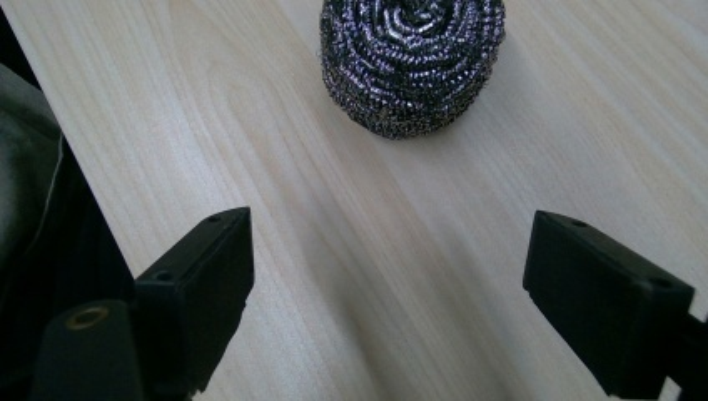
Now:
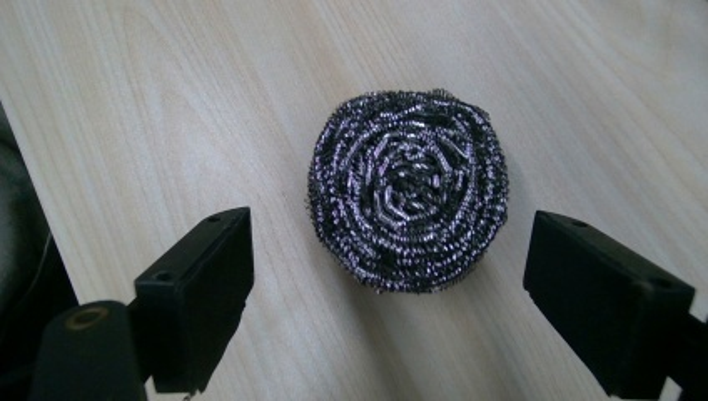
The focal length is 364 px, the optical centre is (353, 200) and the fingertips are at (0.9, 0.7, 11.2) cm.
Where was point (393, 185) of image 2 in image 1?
[400, 6]
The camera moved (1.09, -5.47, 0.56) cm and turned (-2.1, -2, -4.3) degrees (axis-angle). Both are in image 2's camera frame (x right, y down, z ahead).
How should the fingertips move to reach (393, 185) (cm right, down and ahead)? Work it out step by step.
Match in image 1: (400, 6)
Lens distortion: small
Without the rotation = (400, 6) rotated by (2.1, 2, 4.3) degrees = (429, -8)
Disparity in y = -8 - 185 = -193 px
Pixels from centre = -8 - 200 = -208 px
Depth = (focal length * move down - pixels from centre * move ahead) / disparity = (364 * (-5.47) - (-208) * 0.56) / (-193) = (-1991.08 - (-116.48)) / (-193) = -1874.6 / (-193) = 9.7 cm
Right of the camera = (x - centre x) * depth / focal length = (393 - 353) * 9.7 / 364 = 1.1 cm
Down from the camera = (y - centre y) * depth / focal length = (185 - 200) * 9.7 / 364 = -0.4 cm
Offset = (right, down, depth) - fingertips = (1.1, -0.4, 9.7) - (0.9, 0.7, 11.2) = (0.2, -1.1, -1.5) cm
Is that point where the fingertips would close? maybe
